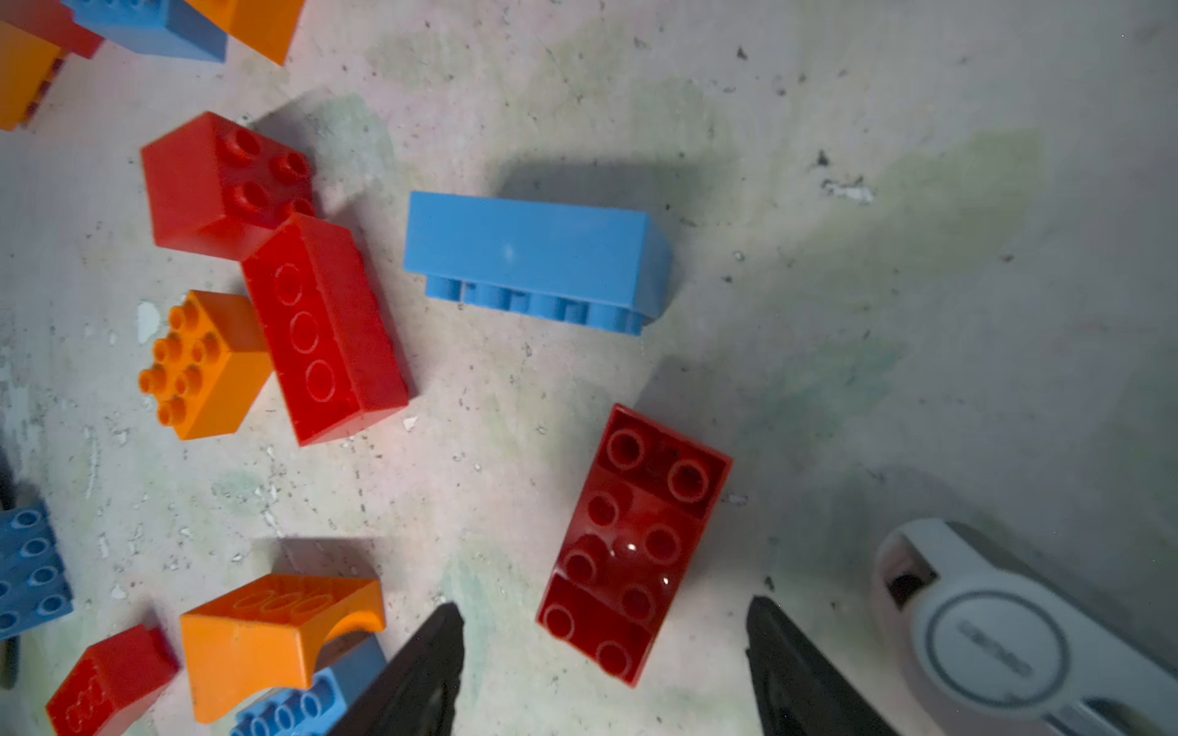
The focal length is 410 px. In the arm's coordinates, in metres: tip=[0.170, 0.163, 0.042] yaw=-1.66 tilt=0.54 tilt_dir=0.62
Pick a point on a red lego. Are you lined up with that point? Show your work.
Red lego: at (631, 548)
Where the gripper would land: (616, 586)
Error right in the image ≈ 0.004 m
Error up in the image ≈ 0.009 m
Image right, in the arm's axes = (cos(yaw), sin(yaw)) = (cos(-1.66), sin(-1.66)) = (-0.089, -0.996)
Image up, in the arm's axes = (-sin(yaw), cos(yaw)) = (0.996, -0.089)
Move = error right × image right + error up × image up = 0.004 × (-0.089, -0.996) + 0.009 × (0.996, -0.089) = (0.009, -0.005) m
Goal = tip + move = (0.170, 0.163) + (0.009, -0.005) = (0.179, 0.158) m
Length of the move = √(0.009² + (-0.005)²) = 0.010 m
Lined up (within 0.02 m)? 0.010 < 0.02, so yes
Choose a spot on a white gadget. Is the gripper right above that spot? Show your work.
White gadget: at (994, 636)
Where the gripper would land: (616, 586)
Error right in the image ≈ 0.076 m
Error up in the image ≈ 0.009 m (measured in the arm's xy plane; from this camera angle, the point appears below the landing spot)
Image right, in the arm's axes = (cos(yaw), sin(yaw)) = (cos(-1.66), sin(-1.66)) = (-0.089, -0.996)
Image up, in the arm's axes = (-sin(yaw), cos(yaw)) = (0.996, -0.089)
Move = error right × image right + error up × image up = 0.076 × (-0.089, -0.996) + 0.009 × (0.996, -0.089) = (0.002, -0.076) m
Goal = tip + move = (0.170, 0.163) + (0.002, -0.076) = (0.172, 0.087) m
Length of the move = √(0.002² + (-0.076)²) = 0.076 m
Lined up (within 0.02 m)? 0.076 ≥ 0.02, so no
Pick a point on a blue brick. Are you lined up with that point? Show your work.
Blue brick: at (535, 261)
Where the gripper would land: (616, 586)
Error right in the image ≈ -0.016 m
Error up in the image ≈ 0.076 m
Image right, in the arm's axes = (cos(yaw), sin(yaw)) = (cos(-1.66), sin(-1.66)) = (-0.089, -0.996)
Image up, in the arm's axes = (-sin(yaw), cos(yaw)) = (0.996, -0.089)
Move = error right × image right + error up × image up = -0.016 × (-0.089, -0.996) + 0.076 × (0.996, -0.089) = (0.077, 0.009) m
Goal = tip + move = (0.170, 0.163) + (0.077, 0.009) = (0.247, 0.172) m
Length of the move = √(0.077² + 0.009²) = 0.078 m
Lined up (within 0.02 m)? 0.078 ≥ 0.02, so no
